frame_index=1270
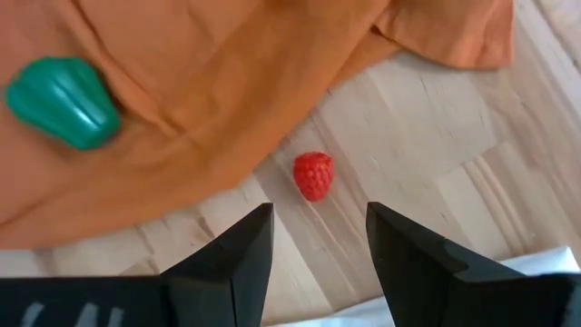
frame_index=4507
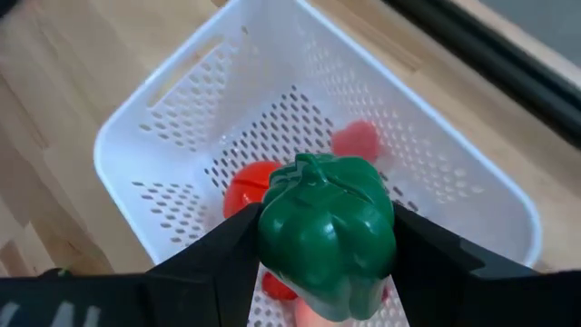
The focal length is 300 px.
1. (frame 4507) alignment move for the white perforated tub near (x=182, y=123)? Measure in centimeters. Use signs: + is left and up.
+9.1, +1.0
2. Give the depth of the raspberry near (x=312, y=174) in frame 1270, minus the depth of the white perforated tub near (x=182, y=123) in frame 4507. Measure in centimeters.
-4.9
